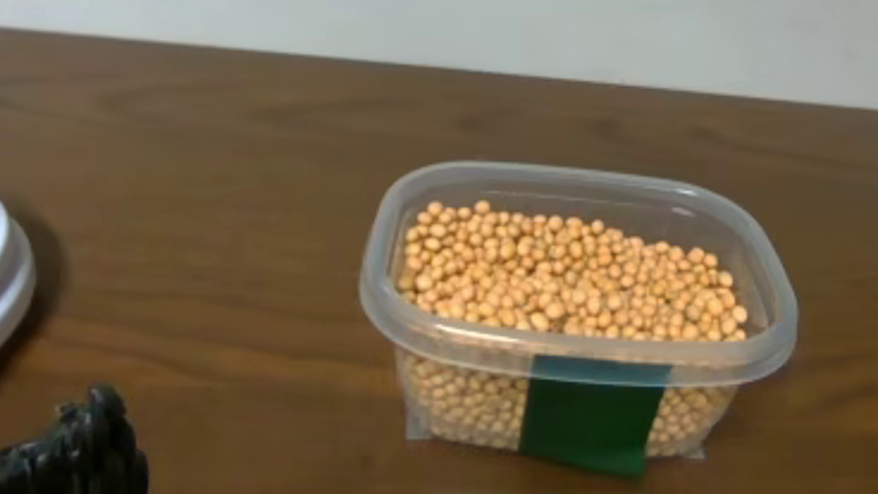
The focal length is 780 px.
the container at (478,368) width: 15.1 cm.
